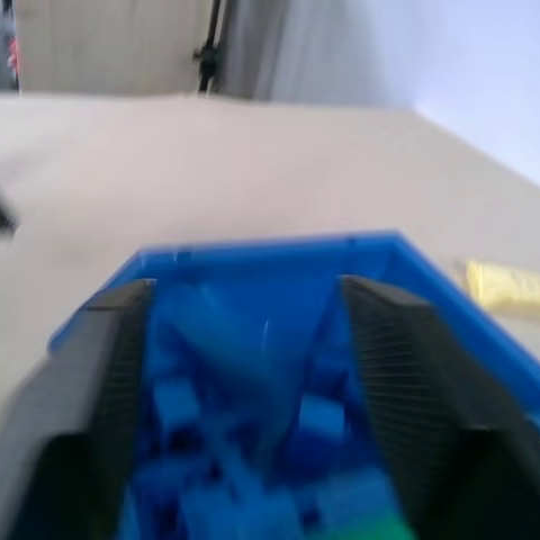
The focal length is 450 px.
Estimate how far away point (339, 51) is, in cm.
91.3
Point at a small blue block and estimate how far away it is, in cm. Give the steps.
Location: (178, 411)
Endpoints: (168, 379), (183, 429)
Apparent size = √((183 - 168)² + (429 - 379)²) = 52 px
Actual size ≈ 2.3 cm
Distance = focal length · actual size / apparent size = 450 · 2.3 / 52 = 19.9 cm
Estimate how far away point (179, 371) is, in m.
0.201
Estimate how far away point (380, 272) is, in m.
0.236
